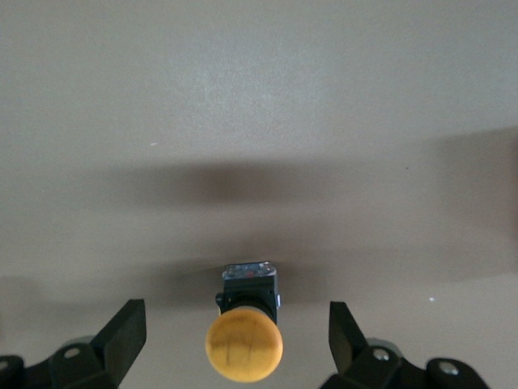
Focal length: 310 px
In the tool frame, the up-or-down offset from the tool line to the yellow button located at (244, 346) is 0.011 meters down.
The camera sees the yellow button located at (244, 346) at a depth of 0.150 meters.
